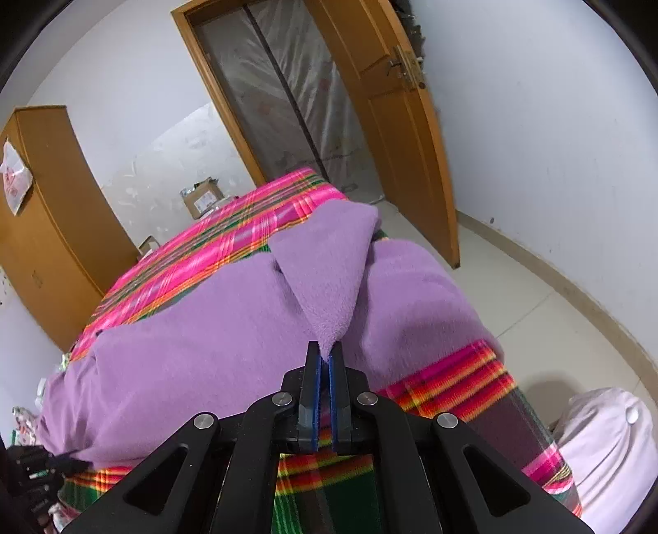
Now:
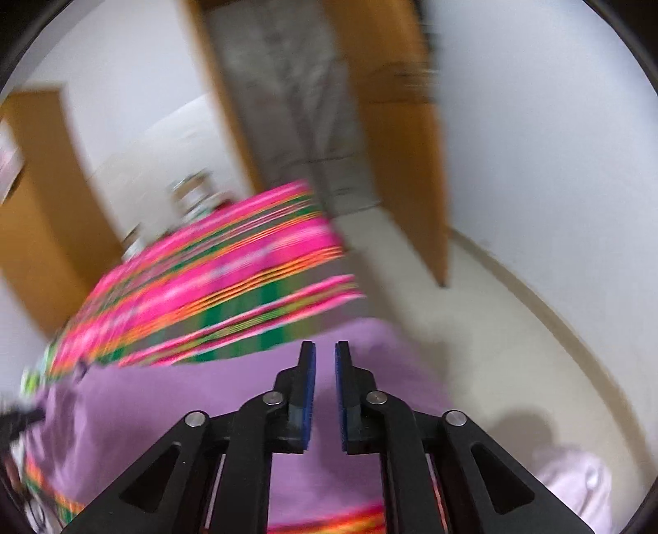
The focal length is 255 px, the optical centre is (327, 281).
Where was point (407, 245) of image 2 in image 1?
[417, 232]
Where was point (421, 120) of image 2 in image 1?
[415, 105]
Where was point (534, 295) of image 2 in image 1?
[545, 264]
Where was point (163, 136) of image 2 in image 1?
[169, 147]
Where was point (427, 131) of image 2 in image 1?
[421, 114]
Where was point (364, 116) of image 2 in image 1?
[361, 114]
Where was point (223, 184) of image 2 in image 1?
[231, 189]
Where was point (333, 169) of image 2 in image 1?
[337, 168]
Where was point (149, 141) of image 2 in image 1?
[156, 153]
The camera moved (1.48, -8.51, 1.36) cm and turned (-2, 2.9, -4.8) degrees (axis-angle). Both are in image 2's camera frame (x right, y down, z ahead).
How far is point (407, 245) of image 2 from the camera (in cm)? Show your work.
Match in image 1: (417, 232)
Lens distortion: small
Without the rotation = (417, 232) rotated by (2, -2.9, 4.8) degrees = (407, 231)
Parallax in y = 231 - 245 = -14 px
Pixels from centre = 231 - 281 = -50 px
Depth = (focal length * move down - pixels from centre * move ahead) / parallax = (255 * (-8.51) - (-50) * 1.36) / (-14) = (-2170.05 - (-68)) / (-14) = -2102.05 / (-14) = 150.1 cm
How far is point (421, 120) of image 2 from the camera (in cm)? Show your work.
Match in image 1: (415, 105)
Lens distortion: too large to triangulate
Depth ~ 70.6 cm
